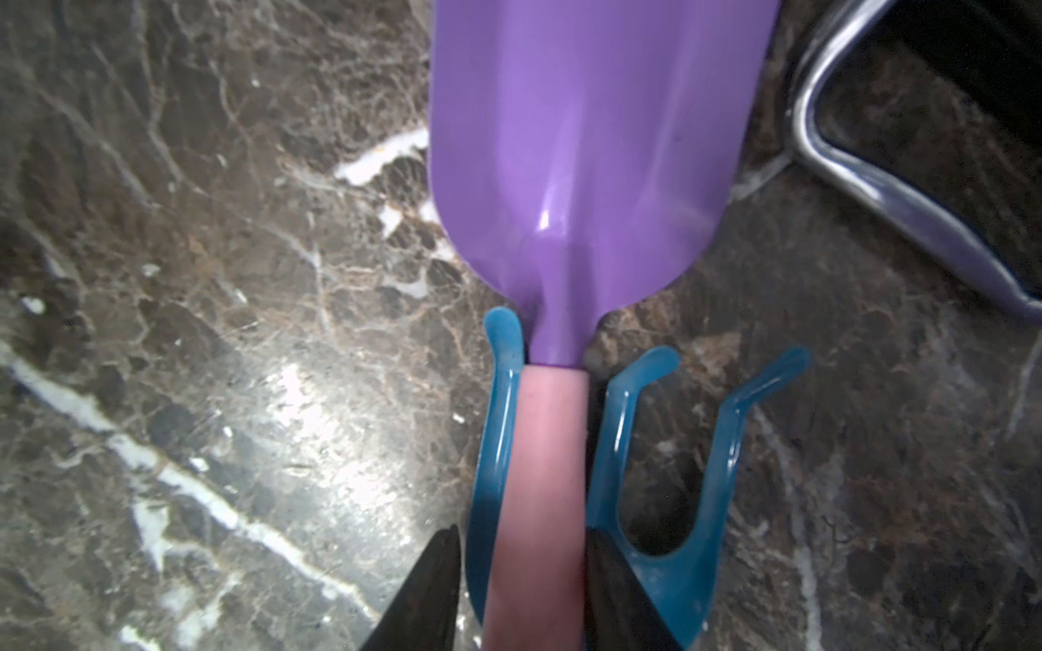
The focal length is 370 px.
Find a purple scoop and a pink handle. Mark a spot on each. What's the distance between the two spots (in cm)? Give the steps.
Purple scoop: pixel (570, 220), depth ≈ 9.1 cm
Pink handle: pixel (533, 611), depth ≈ 7.4 cm
Gap across the image ≈ 7.9 cm
Depth gap = 9.1 - 7.4 = 1.7 cm
Straight-line distance = √(gap across the image² + depth gap²) = √(7.9² + 1.7²) = 8.1 cm
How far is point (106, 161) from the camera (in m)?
0.091
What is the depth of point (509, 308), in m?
0.097
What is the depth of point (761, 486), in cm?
11.0
